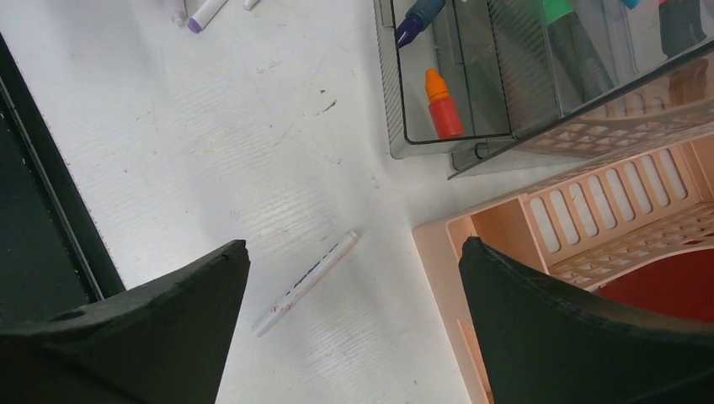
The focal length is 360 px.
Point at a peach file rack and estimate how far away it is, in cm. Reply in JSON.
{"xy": [615, 215], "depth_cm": 37.6}
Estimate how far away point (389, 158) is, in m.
0.35
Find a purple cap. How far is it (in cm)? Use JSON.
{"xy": [410, 27], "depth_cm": 29.1}
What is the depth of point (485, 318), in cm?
12.3
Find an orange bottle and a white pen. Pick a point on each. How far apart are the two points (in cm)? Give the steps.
Orange bottle: at (442, 105), depth ≈ 28.4 cm
White pen: at (323, 265), depth ≈ 32.4 cm
Offset in the image plane ≈ 16.3 cm
Depth offset = 32.4 - 28.4 = 4.0 cm
Straight-line distance = √(offset in the image plane² + depth offset²) = √(16.3² + 4.0²) = 16.8 cm
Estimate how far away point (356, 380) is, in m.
0.32
